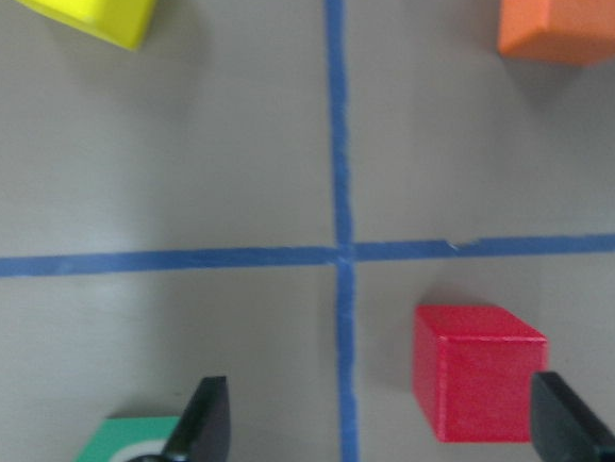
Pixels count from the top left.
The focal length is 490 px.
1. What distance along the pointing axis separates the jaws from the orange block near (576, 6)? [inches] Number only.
2.2
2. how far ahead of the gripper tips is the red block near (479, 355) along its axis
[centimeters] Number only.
4.9
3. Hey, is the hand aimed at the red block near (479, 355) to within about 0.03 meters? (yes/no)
No
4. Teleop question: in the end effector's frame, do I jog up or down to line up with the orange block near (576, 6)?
up
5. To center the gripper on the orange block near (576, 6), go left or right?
right
